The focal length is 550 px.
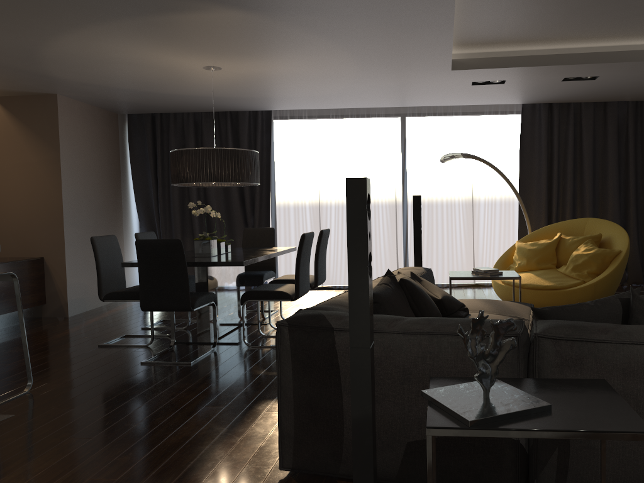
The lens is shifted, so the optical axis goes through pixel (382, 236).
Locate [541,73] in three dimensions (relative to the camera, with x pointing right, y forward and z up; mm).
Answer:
(1615, 5637, 1658)

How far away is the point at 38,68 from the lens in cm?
505

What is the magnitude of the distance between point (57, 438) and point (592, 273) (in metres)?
4.60

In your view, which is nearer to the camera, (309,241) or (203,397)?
(203,397)

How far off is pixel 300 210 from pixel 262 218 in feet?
1.81

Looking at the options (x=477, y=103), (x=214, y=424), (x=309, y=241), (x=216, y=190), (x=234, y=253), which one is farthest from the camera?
(x=216, y=190)

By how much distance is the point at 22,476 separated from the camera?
8.11ft

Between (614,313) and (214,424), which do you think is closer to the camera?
(614,313)

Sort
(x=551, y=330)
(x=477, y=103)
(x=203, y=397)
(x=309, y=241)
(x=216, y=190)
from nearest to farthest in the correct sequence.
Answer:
(x=551, y=330)
(x=203, y=397)
(x=309, y=241)
(x=477, y=103)
(x=216, y=190)

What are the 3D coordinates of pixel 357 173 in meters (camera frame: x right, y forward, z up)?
(-0.36, 7.91, 0.89)

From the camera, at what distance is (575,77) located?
230 inches

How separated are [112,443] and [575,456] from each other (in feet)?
7.31

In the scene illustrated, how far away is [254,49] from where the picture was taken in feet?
15.1

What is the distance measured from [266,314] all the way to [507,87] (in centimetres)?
374

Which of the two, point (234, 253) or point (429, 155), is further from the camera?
point (429, 155)

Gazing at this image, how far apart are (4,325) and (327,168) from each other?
4.27 meters

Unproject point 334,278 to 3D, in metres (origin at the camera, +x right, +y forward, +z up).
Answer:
(-0.69, 7.97, -0.62)

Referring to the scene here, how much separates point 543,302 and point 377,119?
369 centimetres

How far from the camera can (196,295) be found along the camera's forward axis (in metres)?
4.44

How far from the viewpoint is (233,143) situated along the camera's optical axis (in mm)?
7706

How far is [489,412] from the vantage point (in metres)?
1.57

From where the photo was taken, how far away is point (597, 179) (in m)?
7.60

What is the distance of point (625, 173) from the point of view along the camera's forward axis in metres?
7.56
